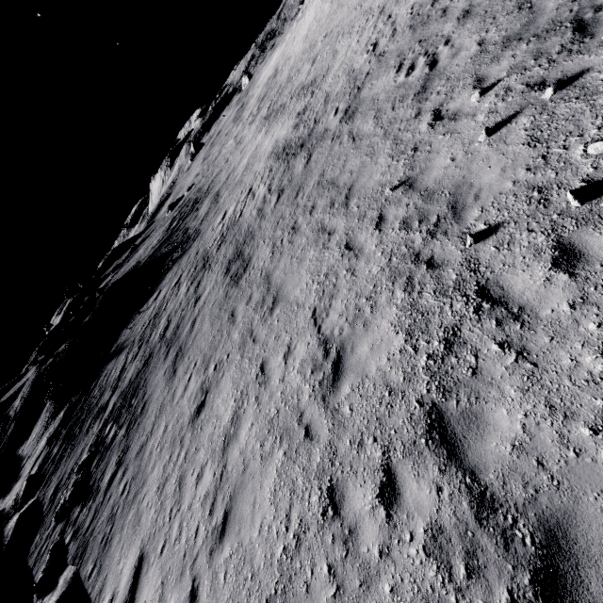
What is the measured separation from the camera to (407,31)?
1245 cm

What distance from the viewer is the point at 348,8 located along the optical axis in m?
24.2

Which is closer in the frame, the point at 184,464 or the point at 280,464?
the point at 280,464

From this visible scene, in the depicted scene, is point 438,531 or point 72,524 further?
point 72,524

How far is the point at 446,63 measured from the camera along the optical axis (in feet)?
29.6

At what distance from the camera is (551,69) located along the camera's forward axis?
5953 mm

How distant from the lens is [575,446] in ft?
10.6

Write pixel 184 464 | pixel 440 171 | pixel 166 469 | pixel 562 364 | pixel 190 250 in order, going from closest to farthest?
pixel 562 364 < pixel 440 171 < pixel 184 464 < pixel 166 469 < pixel 190 250

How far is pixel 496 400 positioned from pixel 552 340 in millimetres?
1036

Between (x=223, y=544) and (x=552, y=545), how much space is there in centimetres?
587

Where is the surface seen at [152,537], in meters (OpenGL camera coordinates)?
(-4.14, -6.55, -8.37)

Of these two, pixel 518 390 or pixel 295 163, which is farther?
pixel 295 163

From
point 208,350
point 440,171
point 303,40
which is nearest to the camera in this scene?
point 440,171

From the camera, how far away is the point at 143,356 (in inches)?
693

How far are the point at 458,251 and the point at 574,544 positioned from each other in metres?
4.19

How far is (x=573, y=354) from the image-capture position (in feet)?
11.9

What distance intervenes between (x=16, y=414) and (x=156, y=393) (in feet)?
89.0

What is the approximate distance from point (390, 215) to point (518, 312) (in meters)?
4.07

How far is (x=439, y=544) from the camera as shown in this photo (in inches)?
145

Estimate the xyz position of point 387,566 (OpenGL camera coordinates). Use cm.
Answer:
(113, -347, -395)

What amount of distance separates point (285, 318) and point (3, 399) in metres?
51.8

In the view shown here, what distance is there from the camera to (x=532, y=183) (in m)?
5.08

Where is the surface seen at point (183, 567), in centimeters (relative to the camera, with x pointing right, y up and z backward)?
(-268, -604, -684)
